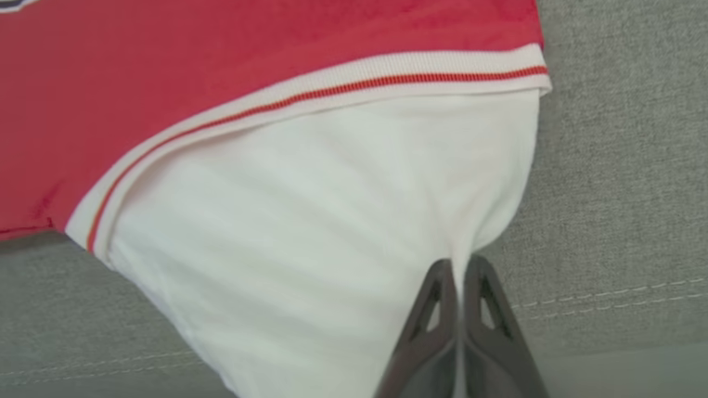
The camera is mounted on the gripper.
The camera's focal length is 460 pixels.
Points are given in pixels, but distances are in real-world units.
Q1. Measure the spot at pixel (703, 152) to the spot at pixel (85, 358), straight line.
A1. 0.24 metres

Q2. What's the straight distance from the spot at pixel (650, 136) over to the spot at pixel (439, 42)?
A2. 0.07 metres

Q3. Which one is farther, camera-wise: the spot at pixel (110, 37) or the spot at pixel (685, 273)?
A3. the spot at pixel (110, 37)

Q4. What depth does the camera see the spot at pixel (85, 358) at?
A4. 0.19 metres

Q5. What's the range from the camera to the spot at pixel (439, 42)?
A5. 0.13 metres

Q6. Tell me the distance from the viewpoint to the spot at pixel (229, 49).
A6. 0.15 metres

